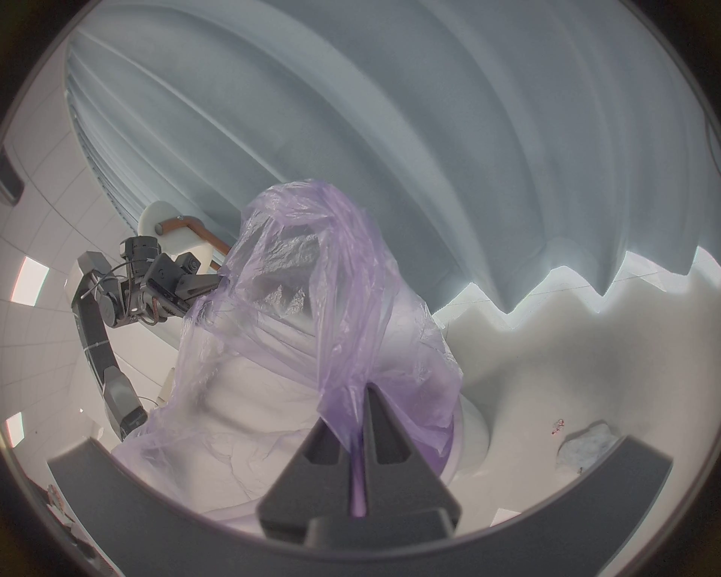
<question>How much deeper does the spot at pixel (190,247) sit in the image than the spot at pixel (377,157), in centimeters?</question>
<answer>The spot at pixel (190,247) is 8.5 cm farther back.</answer>
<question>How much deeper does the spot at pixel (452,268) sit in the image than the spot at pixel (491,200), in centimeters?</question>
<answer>The spot at pixel (452,268) is 21.5 cm farther back.</answer>
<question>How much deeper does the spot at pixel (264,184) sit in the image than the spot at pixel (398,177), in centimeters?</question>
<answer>The spot at pixel (264,184) is 7.7 cm farther back.</answer>
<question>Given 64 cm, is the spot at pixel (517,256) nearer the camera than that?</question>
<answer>Yep</answer>
